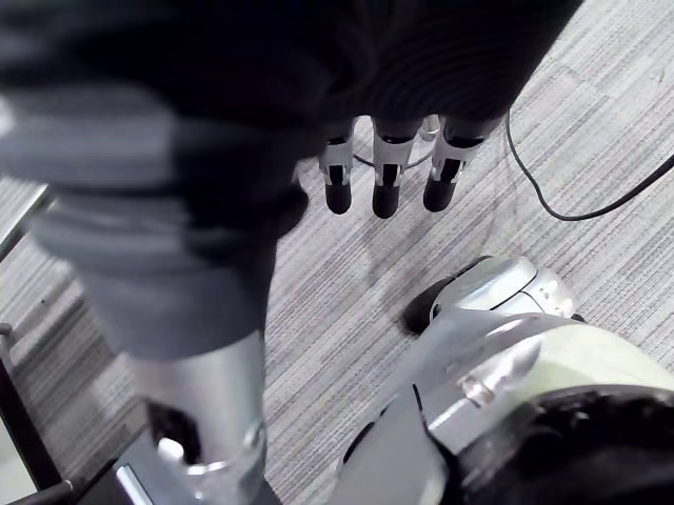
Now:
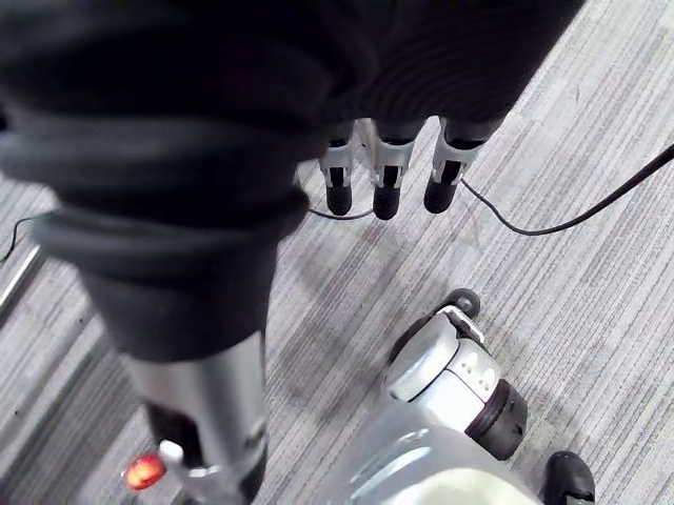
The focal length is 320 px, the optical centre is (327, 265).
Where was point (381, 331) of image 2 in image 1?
[400, 288]
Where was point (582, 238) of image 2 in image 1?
[631, 229]
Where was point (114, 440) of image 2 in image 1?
hidden
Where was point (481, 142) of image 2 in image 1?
on the gripper
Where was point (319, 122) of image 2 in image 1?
on the gripper
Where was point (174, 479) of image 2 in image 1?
hidden
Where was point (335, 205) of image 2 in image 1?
on the gripper
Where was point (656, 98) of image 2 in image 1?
out of view
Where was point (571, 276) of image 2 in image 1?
[610, 266]
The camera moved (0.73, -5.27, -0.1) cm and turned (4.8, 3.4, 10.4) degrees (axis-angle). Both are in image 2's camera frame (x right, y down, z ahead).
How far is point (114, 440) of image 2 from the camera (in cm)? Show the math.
In image 1: hidden, so can't triangulate
Depth: about 62.3 cm
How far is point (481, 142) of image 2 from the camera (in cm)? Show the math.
In image 1: it moves with the camera, so can't triangulate
Depth: about 12.1 cm
